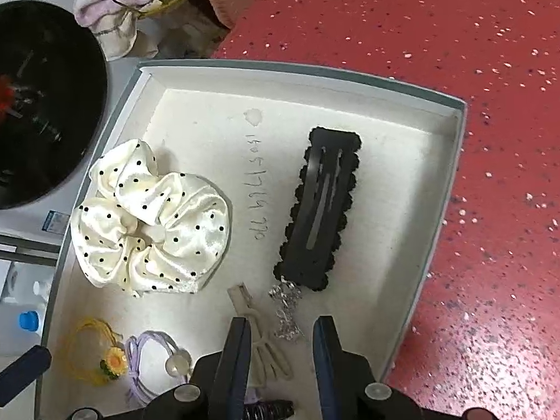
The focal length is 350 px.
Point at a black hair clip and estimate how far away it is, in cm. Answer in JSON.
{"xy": [322, 208], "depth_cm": 16.8}
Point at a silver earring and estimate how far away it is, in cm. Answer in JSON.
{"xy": [286, 314], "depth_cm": 17.2}
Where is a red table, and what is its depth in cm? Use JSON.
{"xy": [538, 142], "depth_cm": 14.0}
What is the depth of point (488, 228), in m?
0.147
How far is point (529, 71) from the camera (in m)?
0.145
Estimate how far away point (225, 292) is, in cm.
18.6
